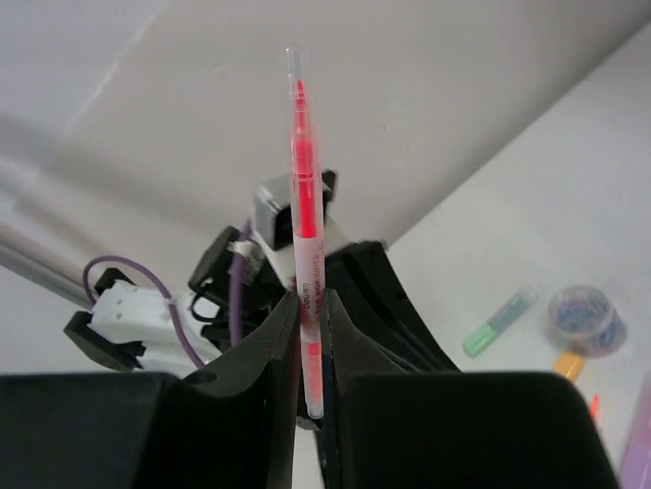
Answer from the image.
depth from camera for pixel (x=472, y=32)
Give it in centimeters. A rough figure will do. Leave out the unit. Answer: 65
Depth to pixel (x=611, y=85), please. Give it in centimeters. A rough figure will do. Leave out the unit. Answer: 63
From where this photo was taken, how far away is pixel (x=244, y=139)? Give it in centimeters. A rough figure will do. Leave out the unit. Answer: 69
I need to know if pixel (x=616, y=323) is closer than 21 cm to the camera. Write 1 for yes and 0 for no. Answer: 0
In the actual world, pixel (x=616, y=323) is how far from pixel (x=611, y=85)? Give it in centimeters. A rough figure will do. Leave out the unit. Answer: 44
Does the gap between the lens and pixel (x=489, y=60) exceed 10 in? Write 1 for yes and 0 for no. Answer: 1
